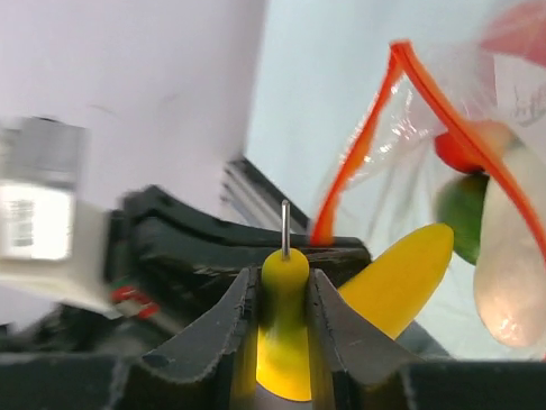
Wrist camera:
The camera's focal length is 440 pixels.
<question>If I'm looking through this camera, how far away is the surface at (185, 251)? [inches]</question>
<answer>approx. 8.1 in</answer>
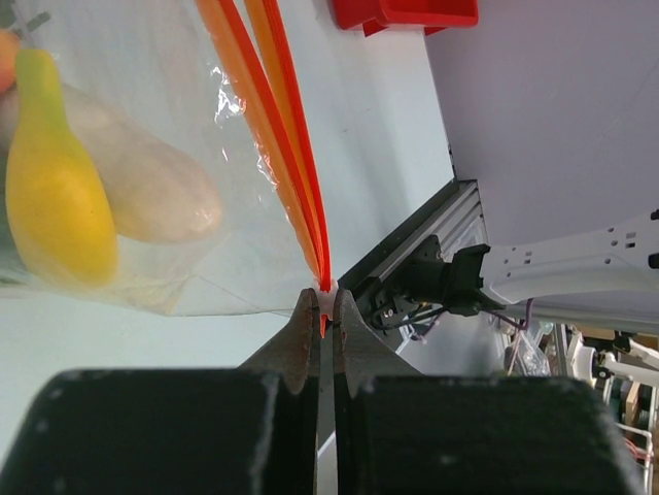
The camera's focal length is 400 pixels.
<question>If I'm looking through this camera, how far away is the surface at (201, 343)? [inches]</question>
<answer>approx. 14.6 in</answer>
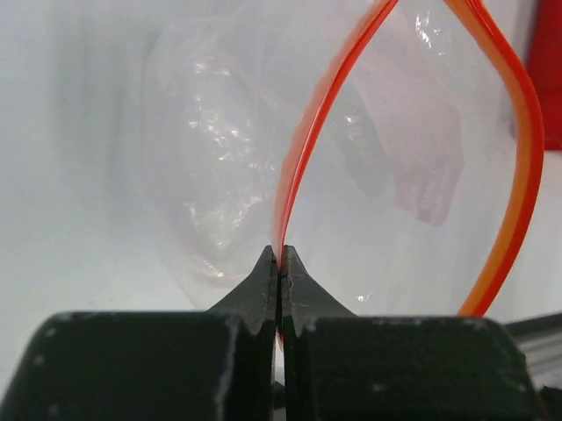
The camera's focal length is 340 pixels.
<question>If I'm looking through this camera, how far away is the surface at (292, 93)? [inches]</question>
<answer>approx. 12.4 in</answer>
